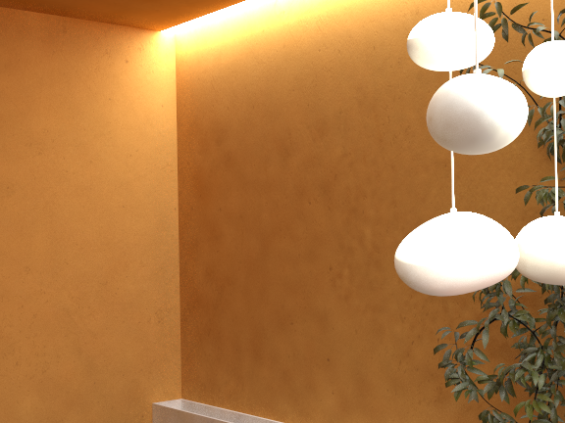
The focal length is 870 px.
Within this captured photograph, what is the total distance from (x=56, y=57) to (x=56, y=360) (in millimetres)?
1963

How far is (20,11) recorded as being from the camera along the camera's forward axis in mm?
5373

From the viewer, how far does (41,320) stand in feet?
17.7

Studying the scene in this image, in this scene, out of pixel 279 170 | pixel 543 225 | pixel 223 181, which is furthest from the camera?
pixel 223 181

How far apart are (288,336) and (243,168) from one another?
3.67 ft

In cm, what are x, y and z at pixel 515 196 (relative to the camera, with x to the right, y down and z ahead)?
(107, -7, 414)

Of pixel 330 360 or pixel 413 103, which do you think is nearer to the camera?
pixel 413 103

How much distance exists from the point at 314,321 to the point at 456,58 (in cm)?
433

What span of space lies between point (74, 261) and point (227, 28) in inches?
72.1

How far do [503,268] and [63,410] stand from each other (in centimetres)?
505

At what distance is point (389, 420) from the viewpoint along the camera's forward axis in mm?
4691

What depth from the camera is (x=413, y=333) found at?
15.0ft

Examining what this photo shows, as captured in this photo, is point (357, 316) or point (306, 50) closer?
point (357, 316)

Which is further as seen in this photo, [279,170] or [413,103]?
[279,170]

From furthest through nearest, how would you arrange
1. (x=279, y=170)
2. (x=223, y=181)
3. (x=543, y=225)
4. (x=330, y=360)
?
(x=223, y=181) → (x=279, y=170) → (x=330, y=360) → (x=543, y=225)

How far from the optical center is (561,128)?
3981 millimetres

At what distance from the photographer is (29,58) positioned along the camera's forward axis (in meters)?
5.41

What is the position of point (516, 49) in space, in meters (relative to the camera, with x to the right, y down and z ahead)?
(1.07, -0.75, 4.15)

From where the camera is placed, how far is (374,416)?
15.7 feet

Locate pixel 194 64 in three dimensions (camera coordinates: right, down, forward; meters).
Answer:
(-0.61, -1.02, 6.00)

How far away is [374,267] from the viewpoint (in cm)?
478

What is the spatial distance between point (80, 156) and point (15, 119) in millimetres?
507

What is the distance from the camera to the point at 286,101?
209 inches
